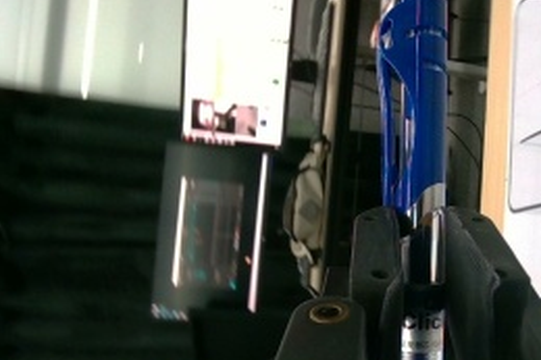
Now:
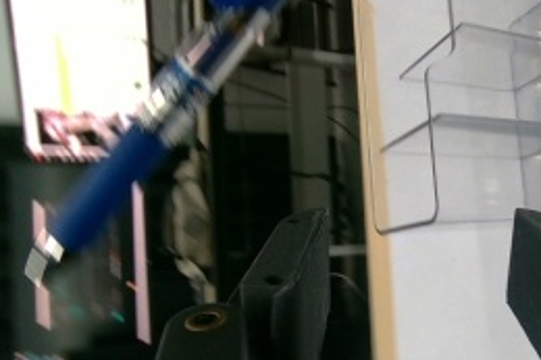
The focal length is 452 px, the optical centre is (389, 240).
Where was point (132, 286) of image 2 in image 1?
[249, 260]
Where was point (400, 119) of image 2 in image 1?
[531, 119]
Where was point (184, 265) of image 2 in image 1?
[296, 246]
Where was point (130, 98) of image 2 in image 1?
[267, 93]
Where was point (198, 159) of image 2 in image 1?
[321, 151]
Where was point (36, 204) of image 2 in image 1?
[184, 180]
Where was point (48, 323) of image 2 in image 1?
[178, 283]
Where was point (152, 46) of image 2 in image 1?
[292, 49]
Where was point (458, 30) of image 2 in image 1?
out of view
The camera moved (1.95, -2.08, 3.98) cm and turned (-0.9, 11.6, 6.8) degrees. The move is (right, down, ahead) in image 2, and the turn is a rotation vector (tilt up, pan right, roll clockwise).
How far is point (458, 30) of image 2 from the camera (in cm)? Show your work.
In image 1: out of view, so can't triangulate
Depth by eye ≈ 18.8 cm
